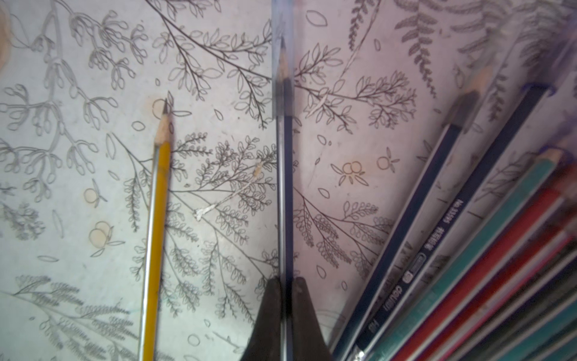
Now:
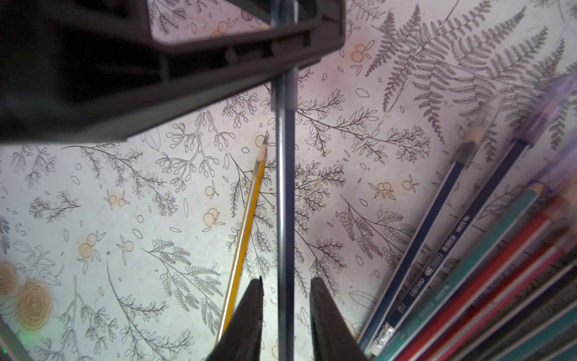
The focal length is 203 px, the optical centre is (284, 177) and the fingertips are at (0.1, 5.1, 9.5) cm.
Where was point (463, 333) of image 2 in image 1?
[449, 346]
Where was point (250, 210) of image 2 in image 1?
[157, 218]
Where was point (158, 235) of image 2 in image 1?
[23, 268]
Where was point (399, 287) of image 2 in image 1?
[373, 298]
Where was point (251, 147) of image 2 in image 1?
[146, 121]
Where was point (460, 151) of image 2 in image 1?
[456, 107]
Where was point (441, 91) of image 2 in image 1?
[435, 13]
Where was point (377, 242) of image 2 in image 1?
[343, 246]
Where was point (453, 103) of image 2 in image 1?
[450, 33]
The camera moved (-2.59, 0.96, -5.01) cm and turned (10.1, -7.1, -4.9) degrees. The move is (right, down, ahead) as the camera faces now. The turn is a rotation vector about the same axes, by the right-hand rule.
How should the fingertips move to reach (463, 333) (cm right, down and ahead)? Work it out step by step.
Match in image 1: (449, 346)
Lens distortion: small
Corrected for the turn = (449, 346) rotated by (-10.1, 7.1, 4.9) degrees = (517, 471)
Shift in y = 471 - 333 = 138 px
Pixels from centre = 471 - 177 = 294 px
Depth = (focal length * move down - pixels from centre * move ahead) / shift = (203 * 0.96 - 294 * (-5.01)) / 138 = (194.88 - (-1472.94)) / 138 = 1667.82 / 138 = 12.1 cm
Right of the camera: about 10.7 cm
Down from the camera: about 8.7 cm
Offset = (right, down, depth) - fingertips = (10.7, 8.7, 12.1) - (0.1, 5.1, 9.5) = (10.6, 3.6, 2.6) cm
Between the fingers? no
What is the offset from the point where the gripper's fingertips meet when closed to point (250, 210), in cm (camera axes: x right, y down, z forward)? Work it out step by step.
Match in image 1: (157, 218)
Lens distortion: small
Corrected for the turn = (157, 218) rotated by (-10.1, 7.1, 4.9) degrees = (180, 243)
Shift in x = 180 - 250 = -70 px
Pixels from centre = 180 - 284 = -104 px
Depth = (focal length * move right - pixels from centre * move ahead) / shift = (203 * (-2.59) - (-104) * (-5.01)) / (-70) = (-525.77 - 521.04) / (-70) = -1046.81 / (-70) = 15.0 cm
Right of the camera: about -2.5 cm
Down from the camera: about 2.2 cm
Offset = (right, down, depth) - fingertips = (-2.5, 2.2, 15.0) - (0.1, 5.1, 9.5) = (-2.6, -2.9, 5.5) cm
Between the fingers? no
